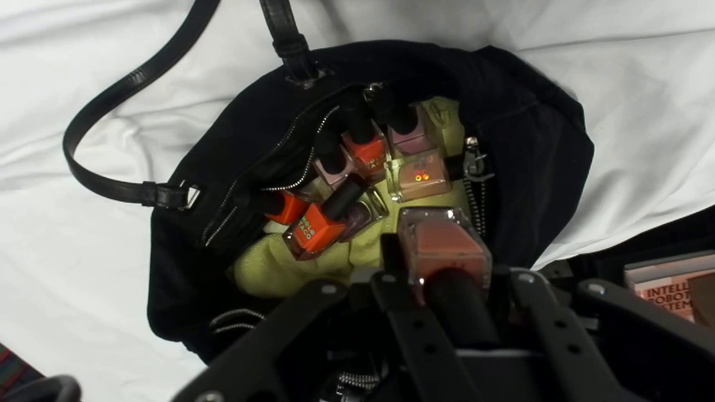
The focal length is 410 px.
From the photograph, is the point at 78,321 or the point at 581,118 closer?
the point at 581,118

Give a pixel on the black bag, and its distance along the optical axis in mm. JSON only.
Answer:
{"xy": [531, 139], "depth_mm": 207}

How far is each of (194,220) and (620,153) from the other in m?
0.330

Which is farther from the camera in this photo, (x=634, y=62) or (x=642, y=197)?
(x=642, y=197)

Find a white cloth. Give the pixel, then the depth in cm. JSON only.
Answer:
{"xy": [72, 263], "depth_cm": 47.8}

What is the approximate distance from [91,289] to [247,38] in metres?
0.381

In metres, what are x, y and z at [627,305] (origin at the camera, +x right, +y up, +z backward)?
(0.073, -0.028, -0.112)

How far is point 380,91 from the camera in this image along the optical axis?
24.9 cm

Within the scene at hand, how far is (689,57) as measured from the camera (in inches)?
11.25

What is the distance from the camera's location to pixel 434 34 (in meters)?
0.302

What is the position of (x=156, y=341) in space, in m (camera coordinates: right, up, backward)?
(-0.266, -0.182, -0.537)

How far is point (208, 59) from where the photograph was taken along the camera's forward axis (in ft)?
1.076

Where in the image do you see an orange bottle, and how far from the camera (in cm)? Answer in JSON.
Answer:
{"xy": [313, 230], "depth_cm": 29.7}

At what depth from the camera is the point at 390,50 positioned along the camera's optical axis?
22.3 cm

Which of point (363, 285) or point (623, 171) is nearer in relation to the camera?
point (363, 285)

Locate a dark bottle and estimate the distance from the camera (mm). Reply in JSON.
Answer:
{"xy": [360, 216], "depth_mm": 311}

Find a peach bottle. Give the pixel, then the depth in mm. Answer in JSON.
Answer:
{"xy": [422, 178], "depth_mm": 290}

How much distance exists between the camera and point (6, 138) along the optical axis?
38.9cm

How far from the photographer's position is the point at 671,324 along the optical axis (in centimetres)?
10.3

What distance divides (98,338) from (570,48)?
0.636 metres

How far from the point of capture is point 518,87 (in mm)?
226

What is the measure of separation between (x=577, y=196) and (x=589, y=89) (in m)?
0.085

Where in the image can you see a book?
(665, 287)
